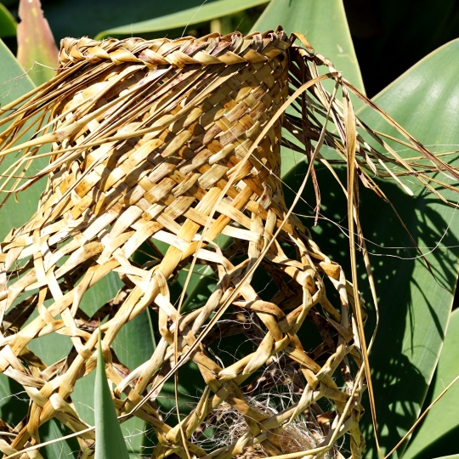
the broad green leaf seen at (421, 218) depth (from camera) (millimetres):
864
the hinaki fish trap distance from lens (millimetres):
625
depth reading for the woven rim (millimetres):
661
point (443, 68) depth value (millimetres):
918
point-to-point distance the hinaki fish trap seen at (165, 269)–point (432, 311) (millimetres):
301
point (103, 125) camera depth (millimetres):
672
